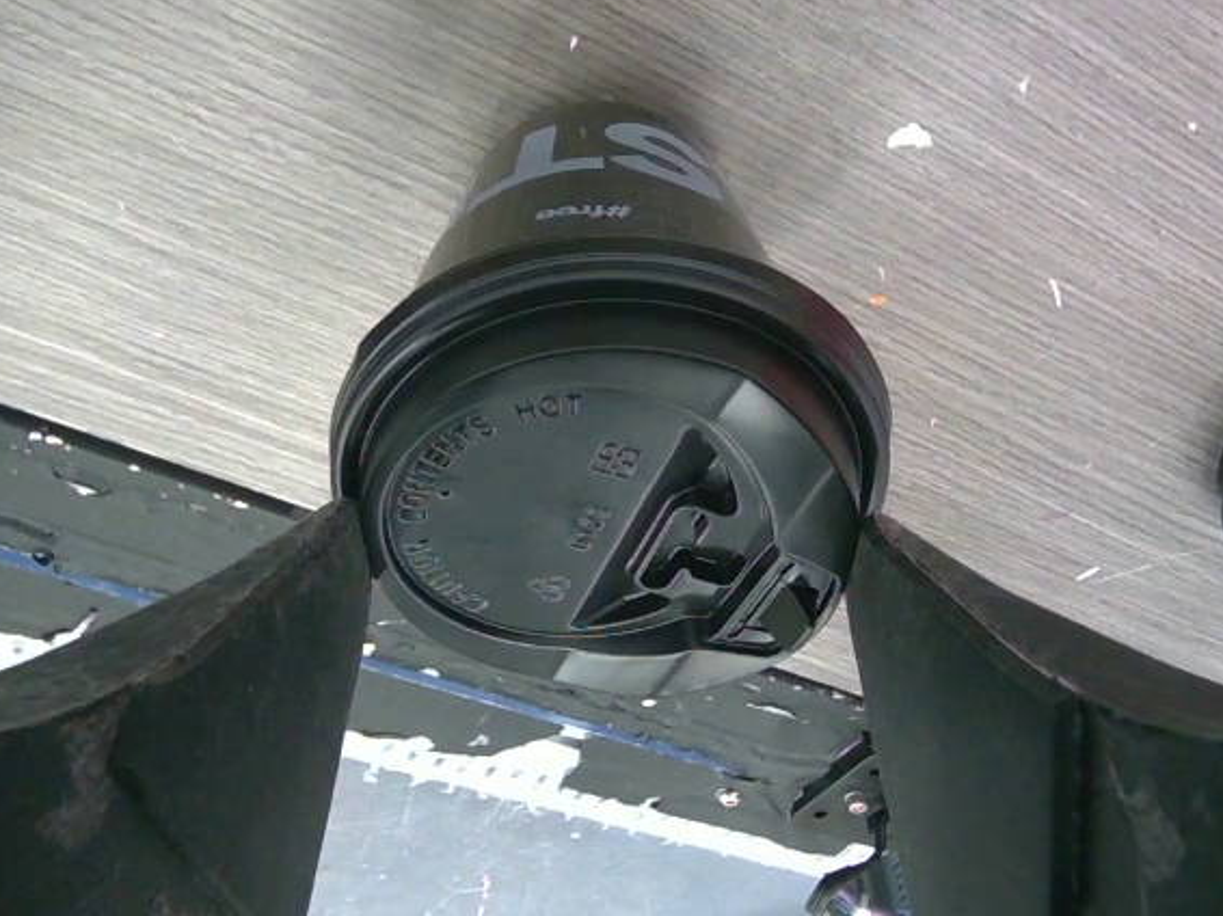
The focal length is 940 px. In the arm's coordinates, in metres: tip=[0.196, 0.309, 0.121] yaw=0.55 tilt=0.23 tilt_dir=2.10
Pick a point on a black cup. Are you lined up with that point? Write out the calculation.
Black cup: at (610, 413)
Spot straight below the gripper: (609, 522)
Error right in the image ≈ 0.001 m
Error up in the image ≈ 0.028 m
Image right, in the arm's axes = (cos(yaw), sin(yaw)) = (cos(0.55), sin(0.55)) = (0.853, 0.523)
Image up, in the arm's axes = (-sin(yaw), cos(yaw)) = (-0.523, 0.853)
Move = error right × image right + error up × image up = 0.001 × (0.853, 0.523) + 0.028 × (-0.523, 0.853) = (-0.014, 0.024) m
New position = tip + move = (0.196, 0.309) + (-0.014, 0.024) = (0.182, 0.333) m
Length of the move = √((-0.014)² + 0.024²) = 0.028 m
Lined up (within 0.02 m)? 0.028 ≥ 0.02, so no
